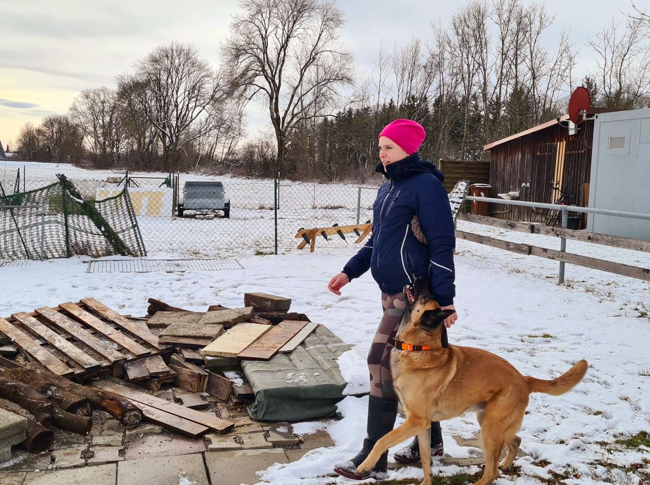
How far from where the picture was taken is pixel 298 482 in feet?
10.5

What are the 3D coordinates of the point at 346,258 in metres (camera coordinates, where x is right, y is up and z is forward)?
(0.44, -0.32, 11.32)

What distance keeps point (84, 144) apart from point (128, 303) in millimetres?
71706

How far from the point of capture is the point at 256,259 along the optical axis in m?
10.8

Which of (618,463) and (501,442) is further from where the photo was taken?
(618,463)

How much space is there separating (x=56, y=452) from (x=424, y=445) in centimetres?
232

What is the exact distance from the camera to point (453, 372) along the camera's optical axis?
118 inches

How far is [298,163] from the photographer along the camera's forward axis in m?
40.2

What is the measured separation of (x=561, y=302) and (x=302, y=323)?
4288 mm

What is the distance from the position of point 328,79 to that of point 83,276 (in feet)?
113

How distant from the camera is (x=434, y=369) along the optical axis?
9.73ft

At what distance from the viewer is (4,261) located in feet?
30.5

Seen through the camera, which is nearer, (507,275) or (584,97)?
(507,275)

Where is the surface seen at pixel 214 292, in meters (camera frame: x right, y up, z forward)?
(-1.61, -0.72, 7.93)

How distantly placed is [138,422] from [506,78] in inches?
1399

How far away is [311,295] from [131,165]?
42750 millimetres

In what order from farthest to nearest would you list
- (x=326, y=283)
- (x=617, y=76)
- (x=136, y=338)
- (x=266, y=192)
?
(x=617, y=76) → (x=266, y=192) → (x=326, y=283) → (x=136, y=338)

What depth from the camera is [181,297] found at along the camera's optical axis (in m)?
7.59

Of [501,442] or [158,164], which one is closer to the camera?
[501,442]

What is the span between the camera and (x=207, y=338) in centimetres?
521

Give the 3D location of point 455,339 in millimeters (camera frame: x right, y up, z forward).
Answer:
(1443, -1069, 6164)

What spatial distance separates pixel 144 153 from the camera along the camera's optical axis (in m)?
47.1

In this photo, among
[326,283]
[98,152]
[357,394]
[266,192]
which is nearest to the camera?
[357,394]
